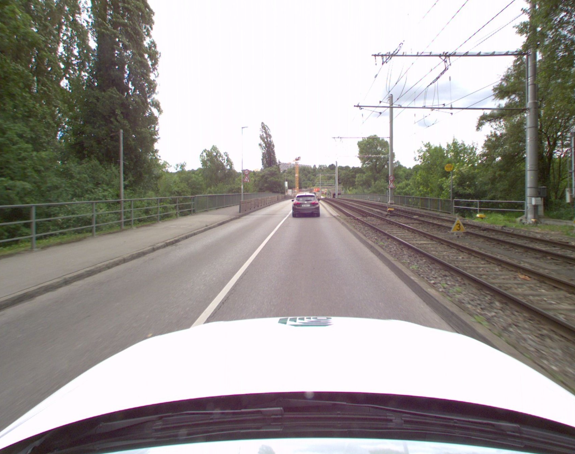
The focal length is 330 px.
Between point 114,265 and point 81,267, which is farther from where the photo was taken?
point 114,265

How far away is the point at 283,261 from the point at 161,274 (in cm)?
256

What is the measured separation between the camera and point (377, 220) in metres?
18.1

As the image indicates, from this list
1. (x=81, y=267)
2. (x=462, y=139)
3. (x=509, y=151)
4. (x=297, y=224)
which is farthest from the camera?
(x=462, y=139)

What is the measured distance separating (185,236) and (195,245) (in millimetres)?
1649

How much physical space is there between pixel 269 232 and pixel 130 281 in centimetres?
688

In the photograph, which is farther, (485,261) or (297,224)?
(297,224)

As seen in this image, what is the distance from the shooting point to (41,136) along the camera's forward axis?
12.0 meters

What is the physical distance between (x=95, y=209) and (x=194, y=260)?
806 centimetres

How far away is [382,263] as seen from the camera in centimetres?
719

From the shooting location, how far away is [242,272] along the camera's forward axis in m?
6.67

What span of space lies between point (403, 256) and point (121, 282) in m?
6.06

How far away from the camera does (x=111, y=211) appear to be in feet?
46.5

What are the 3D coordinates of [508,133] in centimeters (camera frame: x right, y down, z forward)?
(1277, -531, 1795)

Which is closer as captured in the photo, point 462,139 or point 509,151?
point 509,151

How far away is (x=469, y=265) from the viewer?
288 inches

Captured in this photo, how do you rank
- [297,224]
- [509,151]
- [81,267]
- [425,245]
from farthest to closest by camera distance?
[509,151]
[297,224]
[425,245]
[81,267]

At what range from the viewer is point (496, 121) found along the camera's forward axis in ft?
68.1

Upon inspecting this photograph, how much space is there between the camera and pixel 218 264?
7.44 meters

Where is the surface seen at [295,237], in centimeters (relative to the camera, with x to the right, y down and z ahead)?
(31, 34, 1137)

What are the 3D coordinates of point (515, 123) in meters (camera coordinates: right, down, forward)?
(12.18, -5.43, 16.49)

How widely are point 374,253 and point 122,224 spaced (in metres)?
12.8

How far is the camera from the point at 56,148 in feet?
49.3
